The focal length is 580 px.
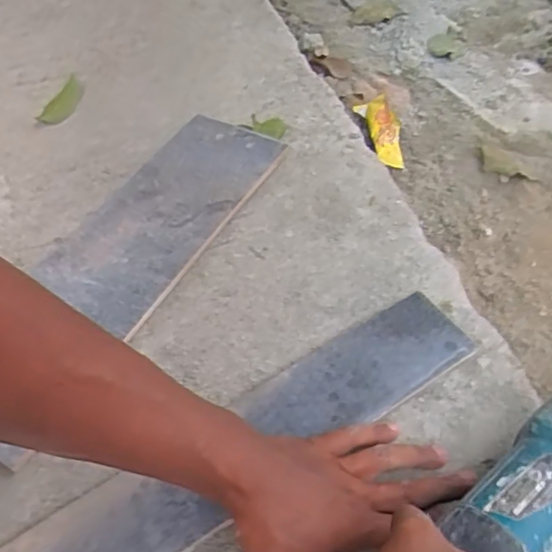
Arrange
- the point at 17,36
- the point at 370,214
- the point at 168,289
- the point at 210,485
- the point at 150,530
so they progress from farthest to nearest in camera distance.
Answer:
the point at 17,36 → the point at 370,214 → the point at 168,289 → the point at 150,530 → the point at 210,485

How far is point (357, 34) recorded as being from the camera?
0.92 m

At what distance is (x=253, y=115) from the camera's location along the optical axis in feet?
2.08

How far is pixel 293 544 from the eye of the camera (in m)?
0.33

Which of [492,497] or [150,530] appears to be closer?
[492,497]

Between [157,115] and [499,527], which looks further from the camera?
[157,115]

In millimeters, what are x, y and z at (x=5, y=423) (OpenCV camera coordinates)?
(-129, 70, 272)

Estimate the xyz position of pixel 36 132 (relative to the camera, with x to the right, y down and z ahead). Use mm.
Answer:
(-274, -164, 657)

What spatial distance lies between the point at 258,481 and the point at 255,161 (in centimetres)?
34.9

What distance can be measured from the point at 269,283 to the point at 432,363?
15.6 centimetres

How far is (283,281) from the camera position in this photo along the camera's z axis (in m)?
0.52

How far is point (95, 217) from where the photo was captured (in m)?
0.56

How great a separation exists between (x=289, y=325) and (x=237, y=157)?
0.646ft

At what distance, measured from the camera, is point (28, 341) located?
26.0 centimetres

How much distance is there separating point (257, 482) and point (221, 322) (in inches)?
7.59

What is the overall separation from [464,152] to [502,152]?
4.6 centimetres

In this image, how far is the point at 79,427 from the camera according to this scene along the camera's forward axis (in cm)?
28.7

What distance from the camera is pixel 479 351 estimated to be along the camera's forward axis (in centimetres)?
46.8

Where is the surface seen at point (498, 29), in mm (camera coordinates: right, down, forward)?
(371, -411, 978)

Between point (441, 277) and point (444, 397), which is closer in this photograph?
point (444, 397)

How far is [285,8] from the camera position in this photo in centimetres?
100.8

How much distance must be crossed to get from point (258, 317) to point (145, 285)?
103 mm

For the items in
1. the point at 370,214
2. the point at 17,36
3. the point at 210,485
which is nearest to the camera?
the point at 210,485
